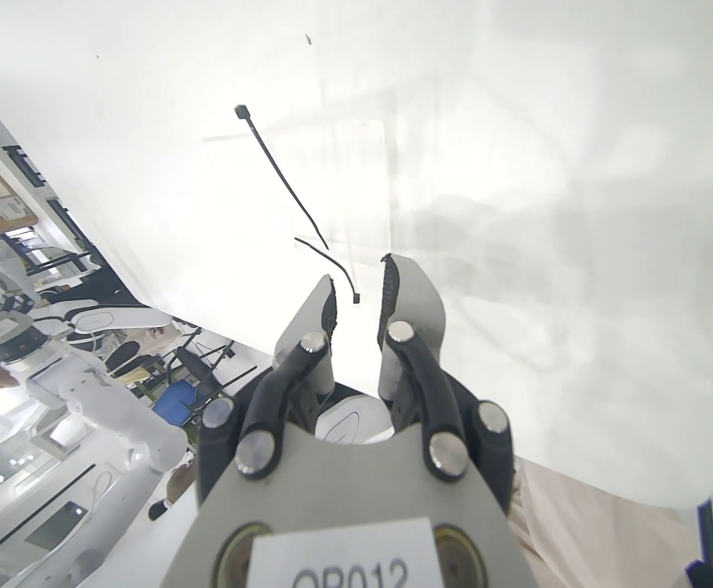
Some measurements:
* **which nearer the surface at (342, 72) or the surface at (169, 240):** The surface at (342, 72)
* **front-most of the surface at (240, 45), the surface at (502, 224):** The surface at (502, 224)
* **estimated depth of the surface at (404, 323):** 92 millimeters
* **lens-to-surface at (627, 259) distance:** 104 millimeters
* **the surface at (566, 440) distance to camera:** 166 millimeters
